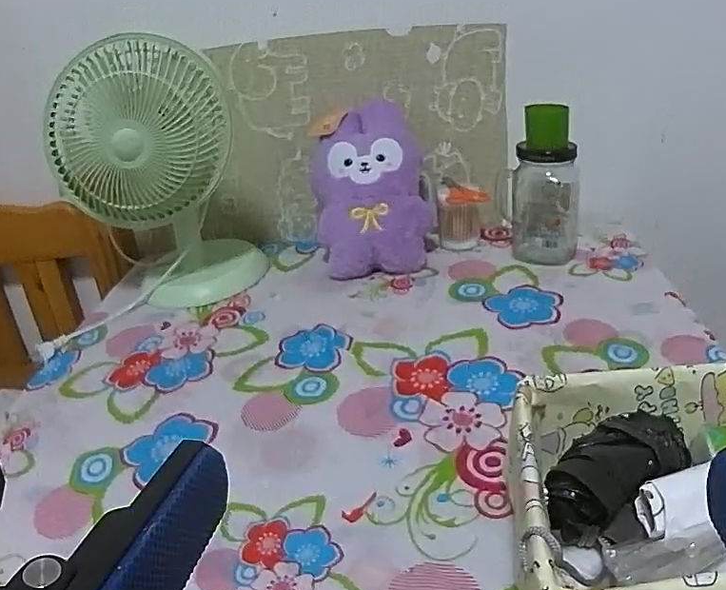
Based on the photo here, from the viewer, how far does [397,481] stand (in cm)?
40.0

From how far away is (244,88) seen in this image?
0.754 metres

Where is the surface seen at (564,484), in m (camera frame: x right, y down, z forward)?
(0.090, 0.089, 0.249)

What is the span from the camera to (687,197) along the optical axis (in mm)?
765

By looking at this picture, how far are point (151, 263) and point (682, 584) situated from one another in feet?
2.635

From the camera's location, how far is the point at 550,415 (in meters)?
0.326

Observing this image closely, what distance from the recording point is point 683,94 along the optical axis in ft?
2.292

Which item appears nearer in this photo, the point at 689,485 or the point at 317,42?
the point at 689,485

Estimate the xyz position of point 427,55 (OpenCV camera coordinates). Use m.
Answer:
(0.077, -0.311, 0.717)

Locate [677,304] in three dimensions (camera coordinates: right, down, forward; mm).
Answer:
(331, 11, 557)

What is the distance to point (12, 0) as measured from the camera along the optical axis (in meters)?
0.700

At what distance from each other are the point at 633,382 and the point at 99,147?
540 mm

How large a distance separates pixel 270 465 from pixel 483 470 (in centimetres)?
15.9

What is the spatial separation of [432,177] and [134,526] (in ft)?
2.437

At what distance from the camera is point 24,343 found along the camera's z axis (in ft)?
3.150

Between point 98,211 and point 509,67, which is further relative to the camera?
point 509,67

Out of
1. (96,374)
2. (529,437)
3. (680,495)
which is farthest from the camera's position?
(96,374)

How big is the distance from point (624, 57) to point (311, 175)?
0.448m

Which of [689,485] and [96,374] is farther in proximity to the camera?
[96,374]

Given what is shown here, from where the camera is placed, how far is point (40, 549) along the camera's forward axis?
361 millimetres

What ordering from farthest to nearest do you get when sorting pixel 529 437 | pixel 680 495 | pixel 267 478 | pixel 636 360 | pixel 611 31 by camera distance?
pixel 611 31 → pixel 636 360 → pixel 267 478 → pixel 529 437 → pixel 680 495

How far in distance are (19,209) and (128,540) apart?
0.912m

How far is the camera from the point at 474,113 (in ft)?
2.445
